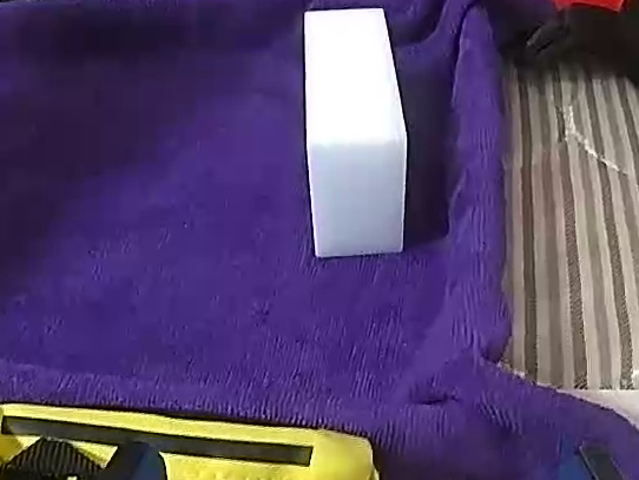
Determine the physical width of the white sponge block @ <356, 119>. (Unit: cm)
2.9
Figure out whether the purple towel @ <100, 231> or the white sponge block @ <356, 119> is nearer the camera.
white sponge block
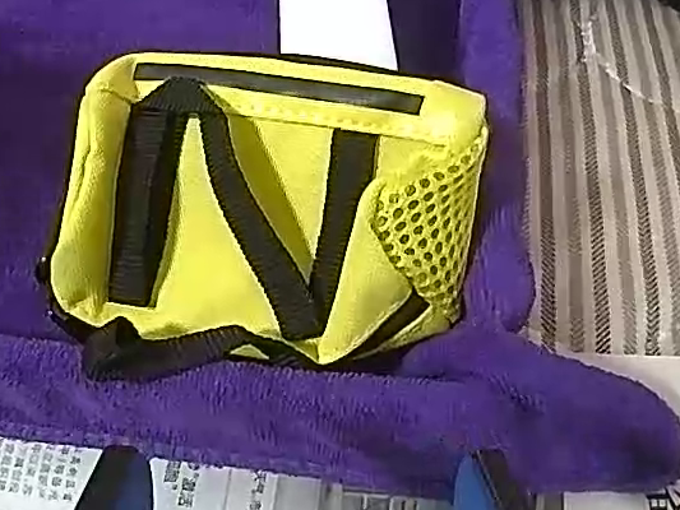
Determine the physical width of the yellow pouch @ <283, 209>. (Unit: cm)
9.8
